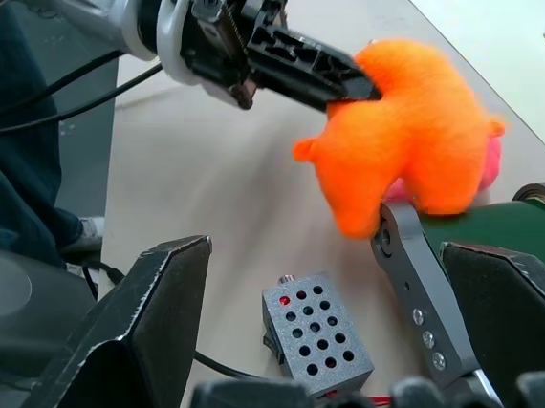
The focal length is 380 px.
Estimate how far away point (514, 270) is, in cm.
7.2
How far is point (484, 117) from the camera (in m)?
0.185
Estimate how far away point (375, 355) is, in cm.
21.7
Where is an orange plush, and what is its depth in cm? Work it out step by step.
Position in the image: (425, 136)
Opposite edges: (328, 202), (467, 85)
Size in pixels = √((467 - 328)² + (202 - 85)²) = 182 px
Real size ≈ 8.9 cm
Distance = focal length × real size / size in pixels = 380 × 8.9 / 182 = 18.6 cm
